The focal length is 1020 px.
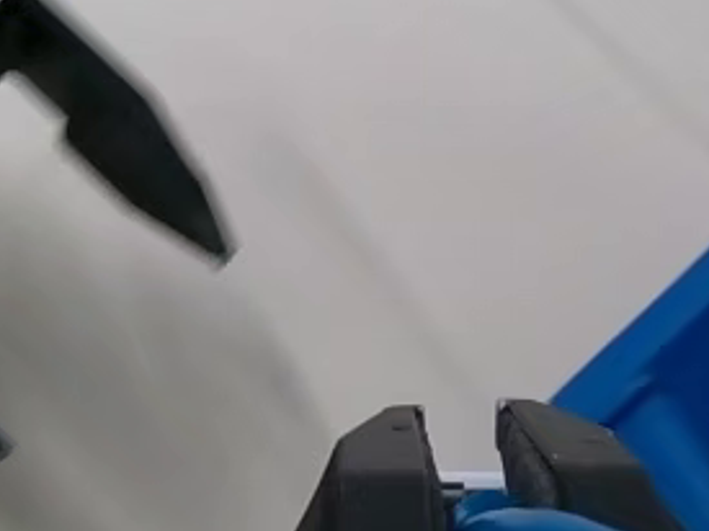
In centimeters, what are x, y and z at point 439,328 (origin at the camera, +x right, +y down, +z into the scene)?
(2.6, 1.9, 30.9)

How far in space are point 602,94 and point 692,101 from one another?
3.4cm

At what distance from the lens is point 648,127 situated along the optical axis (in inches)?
14.79

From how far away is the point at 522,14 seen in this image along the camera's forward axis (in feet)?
1.411

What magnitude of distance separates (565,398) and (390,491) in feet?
0.478

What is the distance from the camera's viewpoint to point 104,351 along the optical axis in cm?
30.1

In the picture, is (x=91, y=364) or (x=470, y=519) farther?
(x=91, y=364)

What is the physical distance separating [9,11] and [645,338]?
163mm

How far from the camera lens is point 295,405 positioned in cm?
29.0

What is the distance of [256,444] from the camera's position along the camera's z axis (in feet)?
0.922

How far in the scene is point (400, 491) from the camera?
0.075 m

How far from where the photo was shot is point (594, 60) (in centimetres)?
40.6

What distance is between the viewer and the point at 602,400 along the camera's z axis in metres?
0.207

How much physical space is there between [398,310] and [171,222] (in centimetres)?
9.4

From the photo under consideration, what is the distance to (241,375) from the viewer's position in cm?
29.7

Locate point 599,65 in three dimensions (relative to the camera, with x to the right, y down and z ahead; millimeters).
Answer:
(96, -78, 404)

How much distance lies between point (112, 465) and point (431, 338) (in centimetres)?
10.0

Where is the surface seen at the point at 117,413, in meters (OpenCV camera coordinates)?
(-0.067, 0.042, 0.287)

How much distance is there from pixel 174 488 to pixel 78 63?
112 millimetres

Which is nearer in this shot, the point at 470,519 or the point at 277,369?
the point at 470,519
